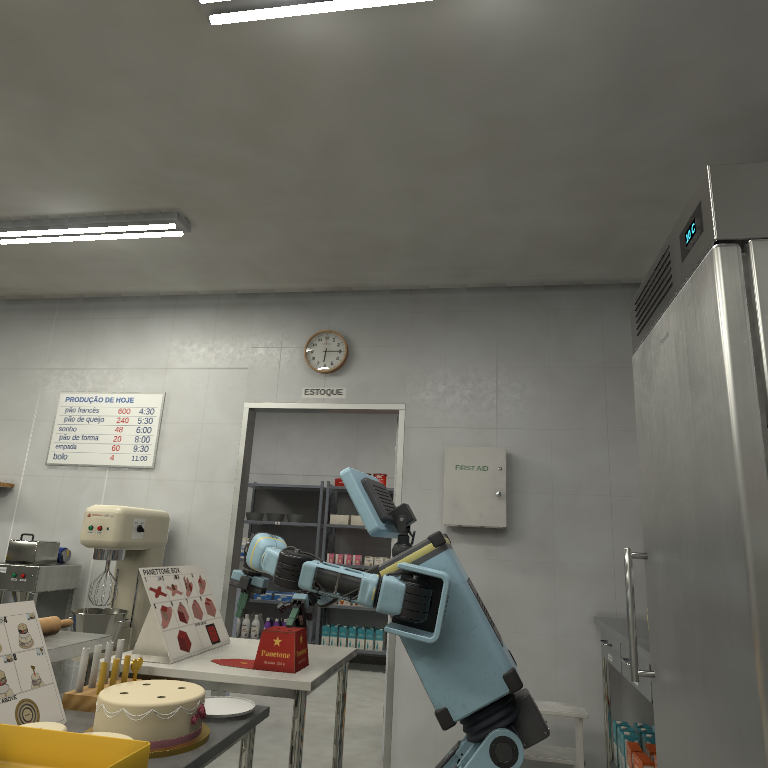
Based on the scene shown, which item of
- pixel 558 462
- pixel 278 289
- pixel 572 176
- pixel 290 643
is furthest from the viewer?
pixel 278 289

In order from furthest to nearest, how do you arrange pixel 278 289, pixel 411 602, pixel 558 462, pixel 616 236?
pixel 278 289, pixel 558 462, pixel 616 236, pixel 411 602

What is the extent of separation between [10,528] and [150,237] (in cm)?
231.5

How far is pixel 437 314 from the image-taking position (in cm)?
393.7

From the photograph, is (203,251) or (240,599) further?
(203,251)

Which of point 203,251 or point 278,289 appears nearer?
point 203,251

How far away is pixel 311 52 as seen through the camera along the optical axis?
2113 millimetres

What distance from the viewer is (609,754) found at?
3036 millimetres

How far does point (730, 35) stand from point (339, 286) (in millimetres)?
2580

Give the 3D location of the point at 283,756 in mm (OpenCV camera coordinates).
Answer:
(-587, 2175, 3466)

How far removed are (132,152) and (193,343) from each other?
1677 millimetres

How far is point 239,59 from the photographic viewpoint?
7.090 ft

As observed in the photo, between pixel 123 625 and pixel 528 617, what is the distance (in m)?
2.355

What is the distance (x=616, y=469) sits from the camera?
11.433 feet

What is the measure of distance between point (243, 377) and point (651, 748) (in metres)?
3.077

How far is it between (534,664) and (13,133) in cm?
369.7

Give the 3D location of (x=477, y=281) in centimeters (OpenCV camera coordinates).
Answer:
(60.7, -66.6, 385.5)

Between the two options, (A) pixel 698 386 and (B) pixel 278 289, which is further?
(B) pixel 278 289

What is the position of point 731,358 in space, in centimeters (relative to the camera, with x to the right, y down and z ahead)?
(64.0, -4.7, 109.3)

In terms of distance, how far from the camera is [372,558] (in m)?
6.138

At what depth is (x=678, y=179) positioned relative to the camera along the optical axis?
8.901ft

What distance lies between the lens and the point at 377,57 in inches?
83.47

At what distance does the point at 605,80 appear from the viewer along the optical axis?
2169 millimetres
